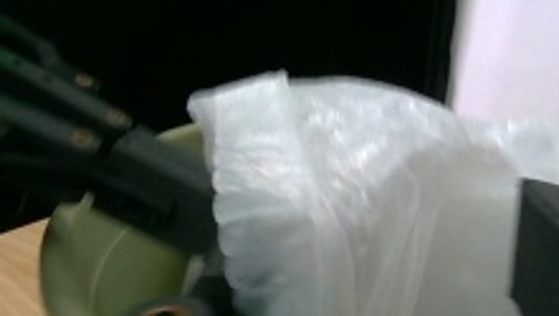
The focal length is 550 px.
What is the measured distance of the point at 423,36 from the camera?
161.6 cm

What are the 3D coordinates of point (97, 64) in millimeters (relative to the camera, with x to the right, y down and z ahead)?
(-405, -210, 1338)

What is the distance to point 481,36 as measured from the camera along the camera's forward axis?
1.840 meters

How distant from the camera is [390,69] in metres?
1.692

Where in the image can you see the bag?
(370, 165)

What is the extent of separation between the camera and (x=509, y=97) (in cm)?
183.6

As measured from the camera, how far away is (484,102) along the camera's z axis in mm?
1908

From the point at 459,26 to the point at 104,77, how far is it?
1187 millimetres

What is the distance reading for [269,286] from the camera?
82mm

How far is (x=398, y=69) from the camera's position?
168.3cm

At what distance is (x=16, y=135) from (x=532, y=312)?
0.416ft

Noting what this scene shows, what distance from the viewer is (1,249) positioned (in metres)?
0.547

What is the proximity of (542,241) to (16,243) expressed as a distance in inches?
21.96

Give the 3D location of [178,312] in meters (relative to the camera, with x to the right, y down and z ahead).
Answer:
(-0.012, 0.019, 0.070)
